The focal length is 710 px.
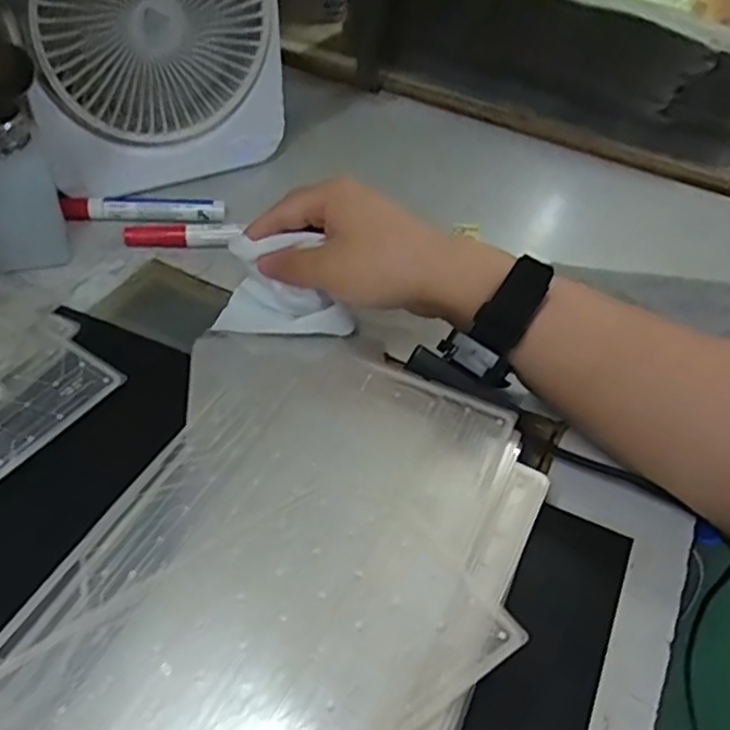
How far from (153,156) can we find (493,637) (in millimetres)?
426

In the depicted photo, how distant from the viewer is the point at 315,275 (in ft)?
1.407

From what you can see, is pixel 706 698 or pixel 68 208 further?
pixel 706 698

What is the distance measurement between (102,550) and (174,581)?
3.7 centimetres

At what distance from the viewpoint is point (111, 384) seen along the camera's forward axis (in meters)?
0.394

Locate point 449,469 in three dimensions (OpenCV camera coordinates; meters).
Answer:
(0.042, 0.051, 0.351)

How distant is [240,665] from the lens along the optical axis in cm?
27.1

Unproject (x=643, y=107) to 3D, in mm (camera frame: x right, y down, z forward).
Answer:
(266, -246, 681)

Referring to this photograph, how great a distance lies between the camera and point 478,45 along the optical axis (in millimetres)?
743

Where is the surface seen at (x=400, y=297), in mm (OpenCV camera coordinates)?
(21, -39, 415)

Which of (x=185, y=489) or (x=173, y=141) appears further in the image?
(x=173, y=141)

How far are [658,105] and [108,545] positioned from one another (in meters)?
0.622

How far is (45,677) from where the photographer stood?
0.874 feet

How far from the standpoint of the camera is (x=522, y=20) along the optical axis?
2.202 feet

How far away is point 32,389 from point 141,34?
0.266m

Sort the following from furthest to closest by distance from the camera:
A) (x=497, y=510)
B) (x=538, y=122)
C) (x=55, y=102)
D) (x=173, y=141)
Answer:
(x=538, y=122) > (x=173, y=141) > (x=55, y=102) > (x=497, y=510)

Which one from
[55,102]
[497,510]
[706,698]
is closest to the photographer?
[497,510]

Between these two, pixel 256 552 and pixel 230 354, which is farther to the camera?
pixel 230 354

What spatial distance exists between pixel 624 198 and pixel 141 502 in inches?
22.08

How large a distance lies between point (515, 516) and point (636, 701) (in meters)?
0.092

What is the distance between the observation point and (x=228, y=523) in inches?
12.50

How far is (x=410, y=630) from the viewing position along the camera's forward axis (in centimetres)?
28.8

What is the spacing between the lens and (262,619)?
28.4 centimetres
